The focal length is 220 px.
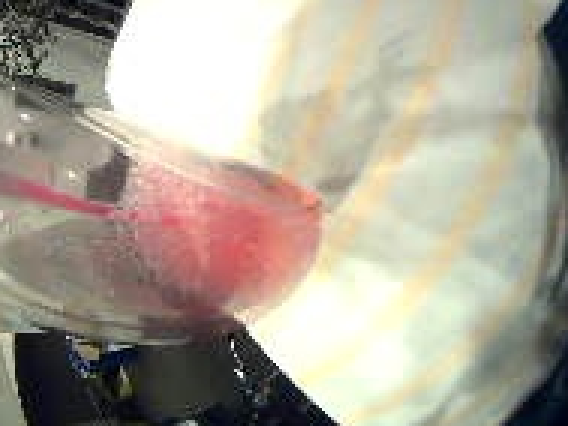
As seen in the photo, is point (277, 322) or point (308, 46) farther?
point (277, 322)

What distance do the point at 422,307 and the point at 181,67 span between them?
440mm

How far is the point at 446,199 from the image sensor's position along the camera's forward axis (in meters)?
0.136

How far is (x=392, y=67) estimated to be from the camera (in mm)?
139

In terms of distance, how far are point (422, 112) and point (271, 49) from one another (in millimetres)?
163

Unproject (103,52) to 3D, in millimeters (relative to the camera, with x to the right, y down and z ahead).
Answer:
(-1999, -1682, 1554)

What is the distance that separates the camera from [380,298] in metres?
0.167

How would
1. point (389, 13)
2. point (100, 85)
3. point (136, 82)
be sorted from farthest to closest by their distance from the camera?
point (100, 85) > point (136, 82) > point (389, 13)

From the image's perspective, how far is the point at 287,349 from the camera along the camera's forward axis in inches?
8.57

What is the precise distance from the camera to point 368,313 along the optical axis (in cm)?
17.3

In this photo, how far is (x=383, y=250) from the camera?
165mm

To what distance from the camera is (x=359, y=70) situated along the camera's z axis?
15.4 centimetres

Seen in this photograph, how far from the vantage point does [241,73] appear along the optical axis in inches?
8.80

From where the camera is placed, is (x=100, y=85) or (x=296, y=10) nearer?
(x=296, y=10)

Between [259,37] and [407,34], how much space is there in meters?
0.161

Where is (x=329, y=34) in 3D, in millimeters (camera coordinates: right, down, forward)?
(47, -154, 160)

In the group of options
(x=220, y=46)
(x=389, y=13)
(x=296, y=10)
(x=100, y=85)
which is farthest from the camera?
(x=100, y=85)

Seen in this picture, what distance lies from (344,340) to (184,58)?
0.438 metres

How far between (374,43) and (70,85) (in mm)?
2950

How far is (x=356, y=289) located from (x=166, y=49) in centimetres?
50.8

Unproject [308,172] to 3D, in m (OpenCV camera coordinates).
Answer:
(0.021, -0.034, 0.193)

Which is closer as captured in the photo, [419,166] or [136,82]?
[419,166]

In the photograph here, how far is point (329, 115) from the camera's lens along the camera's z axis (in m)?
0.174
